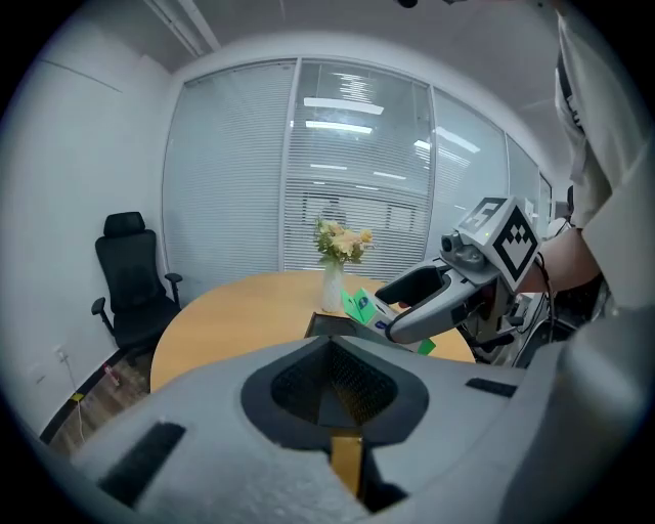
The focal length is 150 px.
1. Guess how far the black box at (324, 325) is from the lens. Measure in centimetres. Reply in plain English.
The black box at (324, 325) appears at a camera distance of 35 centimetres.
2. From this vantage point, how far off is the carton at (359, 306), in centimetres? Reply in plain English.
The camera sees the carton at (359, 306) at a depth of 17 centimetres.
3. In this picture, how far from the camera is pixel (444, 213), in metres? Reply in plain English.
Pixel (444, 213) has a depth from the camera of 0.97 metres.
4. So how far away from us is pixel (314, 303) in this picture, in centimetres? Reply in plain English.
From where the picture was taken, pixel (314, 303) is about 57 centimetres away.
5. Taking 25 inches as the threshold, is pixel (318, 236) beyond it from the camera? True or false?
False.
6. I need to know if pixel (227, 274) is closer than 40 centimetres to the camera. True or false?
False.
